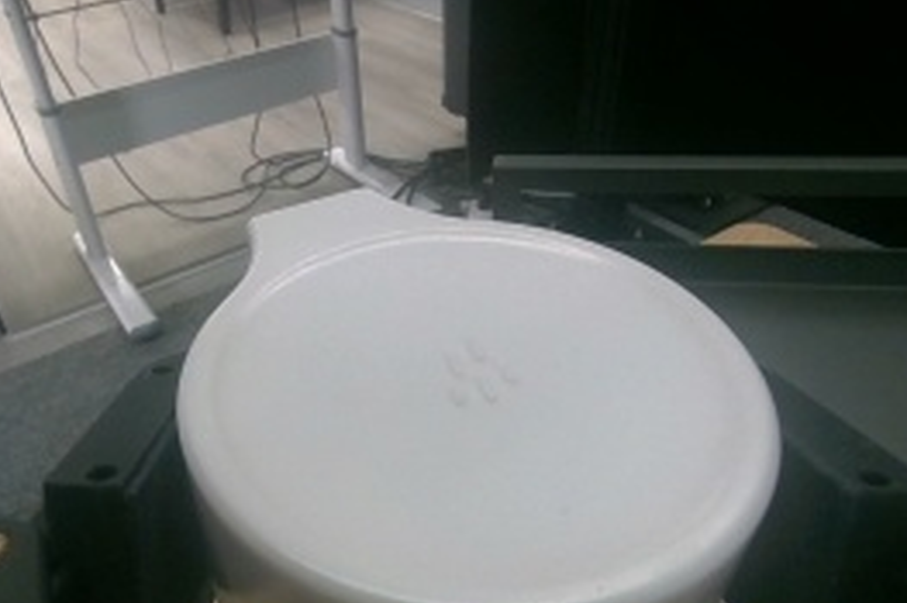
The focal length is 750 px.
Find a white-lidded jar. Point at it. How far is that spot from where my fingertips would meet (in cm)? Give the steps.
Where the fingertips would meet: pixel (448, 402), depth ~ 11.4 cm
White-lidded jar: pixel (481, 418), depth ~ 7.2 cm
Forward = object depth - fingertip depth = 7.2 - 11.4 = -4.2 cm
Right of the fingertips ~ 0.0 cm
Down from the fingertips ~ -0.1 cm
Total distance = sqrt(forward**2 + right**2 + down**2) = sqrt((-4.2)**2 + 0.0**2 + (-0.1)**2) = 4.2 cm
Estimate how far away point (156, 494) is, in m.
0.074
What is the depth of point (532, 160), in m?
0.309
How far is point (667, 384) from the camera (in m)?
0.075
